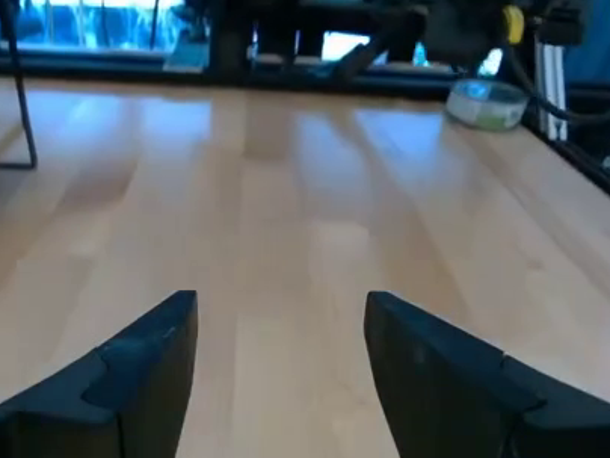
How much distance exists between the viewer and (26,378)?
222mm

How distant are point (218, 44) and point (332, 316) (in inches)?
16.99

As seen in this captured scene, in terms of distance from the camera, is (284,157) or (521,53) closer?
(284,157)

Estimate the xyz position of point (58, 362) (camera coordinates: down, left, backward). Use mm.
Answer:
(67, 125, -232)

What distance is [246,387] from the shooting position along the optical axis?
9.40 inches

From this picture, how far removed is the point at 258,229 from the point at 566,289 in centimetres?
20.6

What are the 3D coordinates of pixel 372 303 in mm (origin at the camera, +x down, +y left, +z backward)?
(16, -14, -107)

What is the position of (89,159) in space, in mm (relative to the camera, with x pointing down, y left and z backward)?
(-61, 189, -409)

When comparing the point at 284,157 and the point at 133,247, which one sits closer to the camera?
the point at 133,247

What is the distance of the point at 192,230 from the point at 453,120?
366 mm

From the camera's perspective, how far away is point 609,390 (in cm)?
27.3

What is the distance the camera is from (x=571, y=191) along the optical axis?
46.2cm

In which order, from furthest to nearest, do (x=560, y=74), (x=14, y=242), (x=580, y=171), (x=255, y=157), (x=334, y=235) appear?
(x=560, y=74) → (x=580, y=171) → (x=255, y=157) → (x=334, y=235) → (x=14, y=242)

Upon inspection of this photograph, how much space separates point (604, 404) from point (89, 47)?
0.709 meters

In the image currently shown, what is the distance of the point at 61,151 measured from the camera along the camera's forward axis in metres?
0.412

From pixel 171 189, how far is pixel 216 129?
13.1 centimetres

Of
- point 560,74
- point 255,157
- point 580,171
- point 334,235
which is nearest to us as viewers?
point 334,235

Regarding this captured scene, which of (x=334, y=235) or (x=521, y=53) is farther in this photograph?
(x=521, y=53)

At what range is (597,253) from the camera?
381 mm

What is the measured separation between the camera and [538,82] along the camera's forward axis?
598 millimetres

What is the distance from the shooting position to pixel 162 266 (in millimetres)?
305

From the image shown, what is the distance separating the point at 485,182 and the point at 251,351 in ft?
0.964

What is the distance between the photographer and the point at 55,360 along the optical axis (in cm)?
23.3
